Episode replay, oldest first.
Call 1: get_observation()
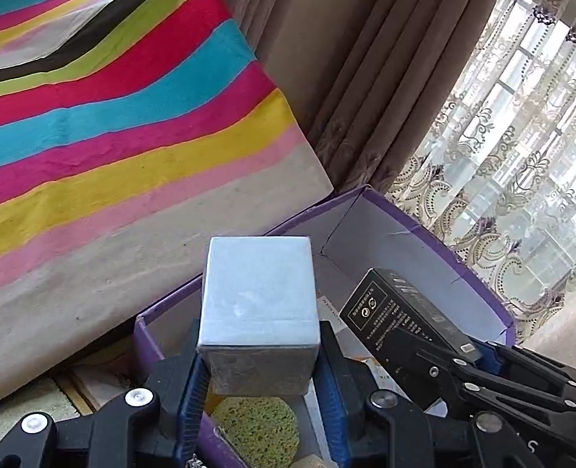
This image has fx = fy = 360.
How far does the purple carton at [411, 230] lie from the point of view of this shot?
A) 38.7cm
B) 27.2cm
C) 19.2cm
A
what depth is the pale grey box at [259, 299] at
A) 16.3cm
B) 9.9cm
B
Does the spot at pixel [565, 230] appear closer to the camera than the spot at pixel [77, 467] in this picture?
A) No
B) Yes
A
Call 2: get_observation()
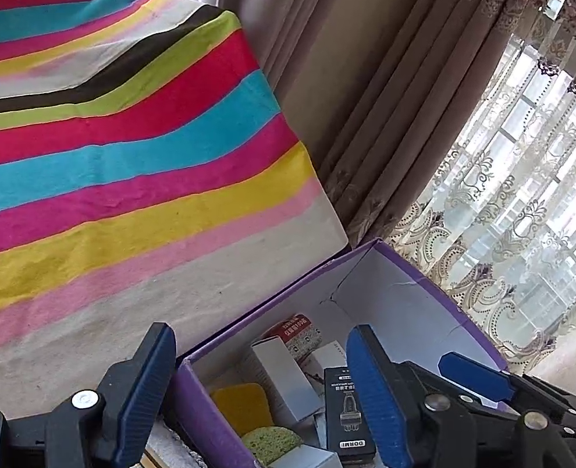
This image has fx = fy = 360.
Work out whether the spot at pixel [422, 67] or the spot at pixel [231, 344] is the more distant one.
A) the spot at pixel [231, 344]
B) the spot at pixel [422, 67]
B
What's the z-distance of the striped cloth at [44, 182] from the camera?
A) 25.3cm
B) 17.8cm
A
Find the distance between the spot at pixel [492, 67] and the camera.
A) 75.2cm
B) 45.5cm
A
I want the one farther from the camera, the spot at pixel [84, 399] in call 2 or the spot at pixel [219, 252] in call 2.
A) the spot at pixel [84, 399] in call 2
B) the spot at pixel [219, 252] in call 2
B
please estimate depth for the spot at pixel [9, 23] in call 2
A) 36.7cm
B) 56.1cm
A
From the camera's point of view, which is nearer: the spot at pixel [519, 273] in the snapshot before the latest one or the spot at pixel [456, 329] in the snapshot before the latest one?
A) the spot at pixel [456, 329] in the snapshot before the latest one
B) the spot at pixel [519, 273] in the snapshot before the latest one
A
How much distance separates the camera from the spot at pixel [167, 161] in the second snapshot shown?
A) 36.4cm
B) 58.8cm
A
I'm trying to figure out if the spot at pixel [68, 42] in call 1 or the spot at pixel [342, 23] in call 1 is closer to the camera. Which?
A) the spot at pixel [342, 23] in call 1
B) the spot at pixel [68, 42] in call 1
B
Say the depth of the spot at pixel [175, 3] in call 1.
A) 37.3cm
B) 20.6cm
A
